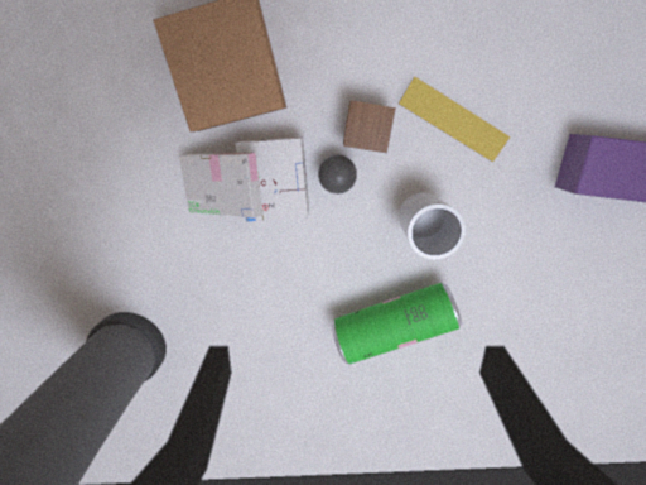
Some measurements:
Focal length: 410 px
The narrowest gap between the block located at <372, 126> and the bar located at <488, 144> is 0.8 centimetres.
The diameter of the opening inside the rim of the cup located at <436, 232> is 4.6 centimetres.
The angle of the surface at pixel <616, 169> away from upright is 90°.
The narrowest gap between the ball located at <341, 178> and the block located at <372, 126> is 1.0 centimetres.
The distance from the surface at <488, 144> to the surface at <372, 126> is 12.8 centimetres.
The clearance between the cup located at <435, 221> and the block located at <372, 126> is 5.7 centimetres.
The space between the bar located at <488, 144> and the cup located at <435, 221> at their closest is 5.8 centimetres.
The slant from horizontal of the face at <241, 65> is 0°.
